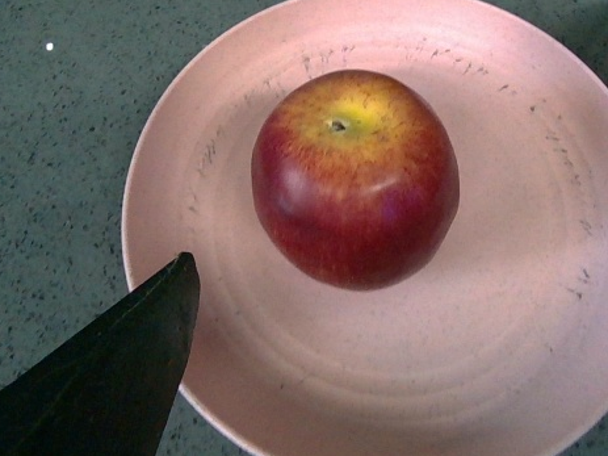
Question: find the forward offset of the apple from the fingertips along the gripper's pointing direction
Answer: 64mm

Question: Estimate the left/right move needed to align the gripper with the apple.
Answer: Left 10mm

